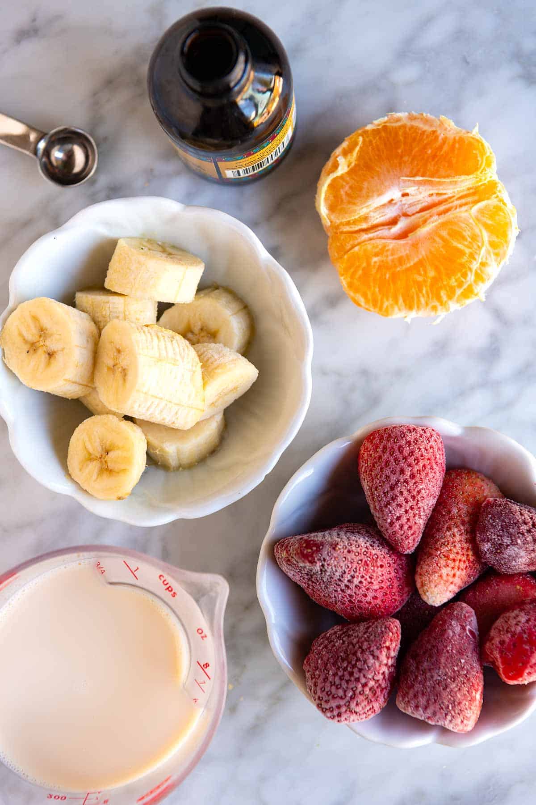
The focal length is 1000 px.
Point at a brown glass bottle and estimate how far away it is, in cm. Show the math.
Location: (224, 95)
Opposite edges: (197, 11), (252, 180)
Size in pixels = √((252 - 197)² + (180 - 11)²) = 178 px
Actual size ≈ 5.6 cm
Distance = focal length · actual size / size in pixels = 1000 · 5.6 / 178 = 31.5 cm
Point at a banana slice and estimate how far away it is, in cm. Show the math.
Location: (149, 374)
Opposite edges: (100, 337), (202, 414)
Size in pixels = √((202 - 100)² + (414 - 337)²) = 128 px
Actual size ≈ 4.1 cm
Distance = focal length · actual size / size in pixels = 1000 · 4.1 / 128 = 32.0 cm
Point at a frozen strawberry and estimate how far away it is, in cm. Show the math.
Location: (349, 570)
Opposite edges: (275, 547), (412, 589)
Size in pixels = √((412 - 275)² + (589 - 547)²) = 143 px
Actual size ≈ 4.6 cm
Distance = focal length · actual size / size in pixels = 1000 · 4.6 / 143 = 32.2 cm
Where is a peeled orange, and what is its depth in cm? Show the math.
Location: (415, 216)
Opposite edges: (383, 117), (447, 312)
Size in pixels = √((447 - 383)² + (312 - 117)²) = 205 px
Actual size ≈ 7.1 cm
Distance = focal length · actual size / size in pixels = 1000 · 7.1 / 205 = 34.6 cm
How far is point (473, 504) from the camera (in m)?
0.333
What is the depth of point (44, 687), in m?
0.365
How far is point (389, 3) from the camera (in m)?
0.369
